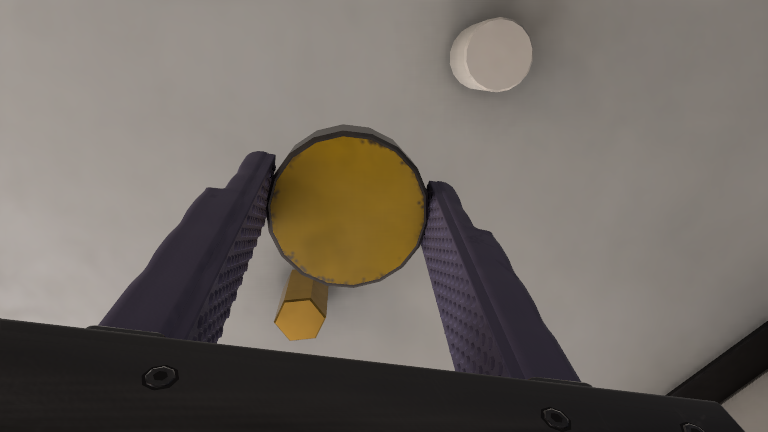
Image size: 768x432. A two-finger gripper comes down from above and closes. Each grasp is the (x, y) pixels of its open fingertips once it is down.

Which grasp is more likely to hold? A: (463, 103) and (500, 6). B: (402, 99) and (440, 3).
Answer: A

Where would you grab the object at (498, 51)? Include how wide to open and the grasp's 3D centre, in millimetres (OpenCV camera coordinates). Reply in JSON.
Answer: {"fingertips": [[482, 2], [486, 107]], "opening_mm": 61, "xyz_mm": [62, -98, 301]}

